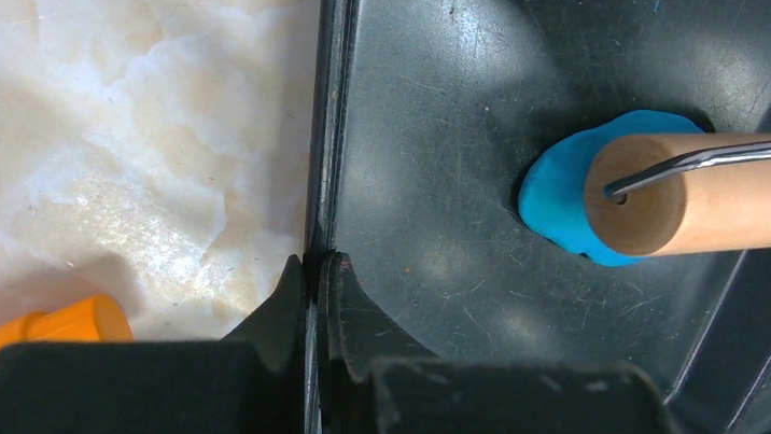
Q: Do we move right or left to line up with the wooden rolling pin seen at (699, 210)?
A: right
